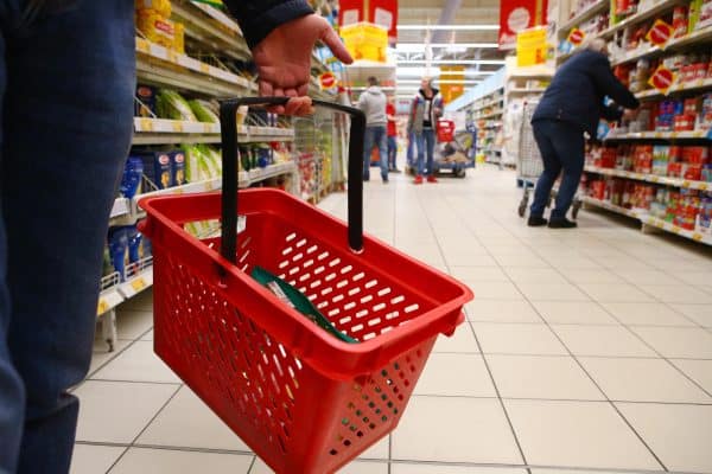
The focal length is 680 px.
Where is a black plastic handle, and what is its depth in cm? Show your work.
Location: (234, 168)
Opposite edges: (223, 168), (362, 170)
Apparent size = √((362 - 223)² + (170 - 168)²) = 139 px
True size ≈ 25.1 cm
Depth = focal length × true size / apparent size = 680 × 25.1 / 139 = 122.8 cm
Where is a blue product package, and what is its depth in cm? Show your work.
Location: (119, 249)
Opposite edges: (116, 228), (121, 280)
Apparent size = √((121 - 116)² + (280 - 228)²) = 52 px
True size ≈ 17.0 cm
Depth = focal length × true size / apparent size = 680 × 17.0 / 52 = 222.3 cm
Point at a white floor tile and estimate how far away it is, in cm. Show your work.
Location: (577, 435)
Opposite edges: (509, 416), (659, 465)
Apparent size = √((659 - 509)² + (465 - 416)²) = 158 px
True size ≈ 40.2 cm
Depth = focal length × true size / apparent size = 680 × 40.2 / 158 = 173.0 cm
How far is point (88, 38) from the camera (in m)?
0.964
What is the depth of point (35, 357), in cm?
96.7
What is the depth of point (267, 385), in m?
1.230
